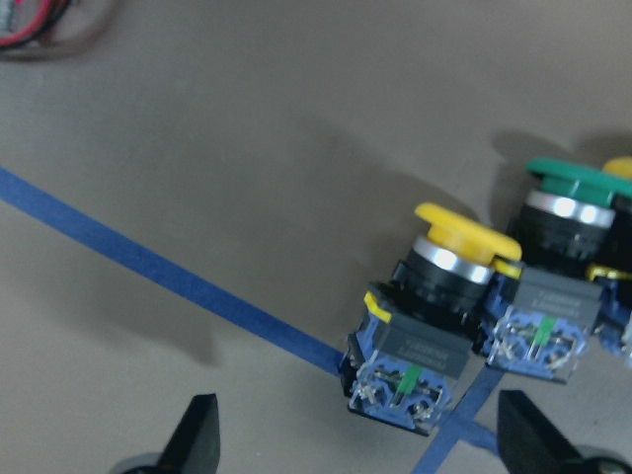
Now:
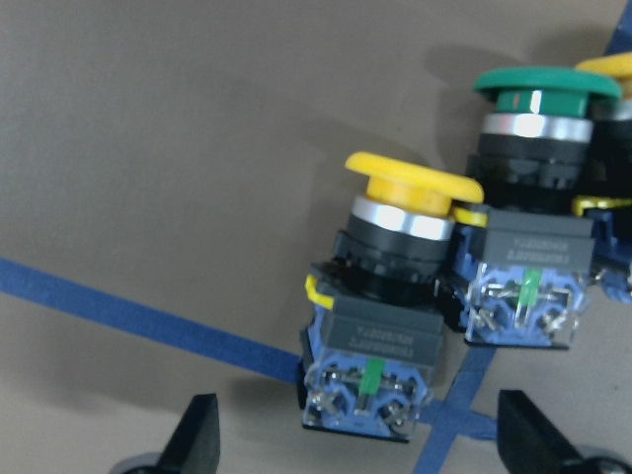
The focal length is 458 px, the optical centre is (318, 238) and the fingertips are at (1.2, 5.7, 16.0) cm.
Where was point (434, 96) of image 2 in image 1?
[493, 166]
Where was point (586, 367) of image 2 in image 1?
[574, 402]
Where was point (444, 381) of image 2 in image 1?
[458, 394]
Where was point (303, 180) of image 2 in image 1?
[374, 214]
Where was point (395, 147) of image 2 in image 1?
[453, 200]
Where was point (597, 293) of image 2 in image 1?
[595, 343]
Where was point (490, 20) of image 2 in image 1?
[545, 113]
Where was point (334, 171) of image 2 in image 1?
[400, 211]
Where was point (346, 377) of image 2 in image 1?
[388, 377]
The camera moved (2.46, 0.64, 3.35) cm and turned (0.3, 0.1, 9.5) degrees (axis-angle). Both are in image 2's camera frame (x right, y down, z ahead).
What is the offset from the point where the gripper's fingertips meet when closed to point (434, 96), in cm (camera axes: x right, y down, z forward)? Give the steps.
Same point in image 1: (493, 166)
Lens distortion: small
Without the rotation = (493, 166) rotated by (-0.3, -0.1, -9.5) degrees = (478, 141)
Parallax in y = 141 - 96 = 45 px
Pixels from centre = 141 - 238 = -97 px
Depth = (focal length * move down - pixels from centre * move ahead) / parallax = (458 * 0.64 - (-97) * 3.35) / 45 = (293.12 - (-324.95)) / 45 = 618.07 / 45 = 13.7 cm
Right of the camera = (x - centre x) * depth / focal length = (434 - 318) * 13.7 / 458 = 3.5 cm
Down from the camera = (y - centre y) * depth / focal length = (96 - 238) * 13.7 / 458 = -4.2 cm
Offset = (right, down, depth) - fingertips = (3.5, -4.2, 13.7) - (1.2, 5.7, 16.0) = (2.3, -9.9, -2.3) cm
Would the fingertips close on that exact spot? no
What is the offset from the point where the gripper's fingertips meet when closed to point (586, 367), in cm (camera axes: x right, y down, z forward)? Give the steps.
Same point in image 1: (574, 402)
Lens distortion: small
Without the rotation = (574, 402) rotated by (-0.3, -0.1, -9.5) degrees = (597, 360)
Parallax in x = 597 - 586 = 11 px
Pixels from centre = 597 - 318 = 279 px
Depth = (focal length * move right - pixels from centre * move ahead) / parallax = (458 * 2.46 - 279 * 3.35) / 11 = (1126.68 - 934.65) / 11 = 192.03 / 11 = 17.5 cm
Right of the camera = (x - centre x) * depth / focal length = (586 - 318) * 17.5 / 458 = 10.2 cm
Down from the camera = (y - centre y) * depth / focal length = (367 - 238) * 17.5 / 458 = 4.9 cm
Offset = (right, down, depth) - fingertips = (10.2, 4.9, 17.5) - (1.2, 5.7, 16.0) = (9.0, -0.8, 1.5) cm
Would the fingertips close on that exact spot? no
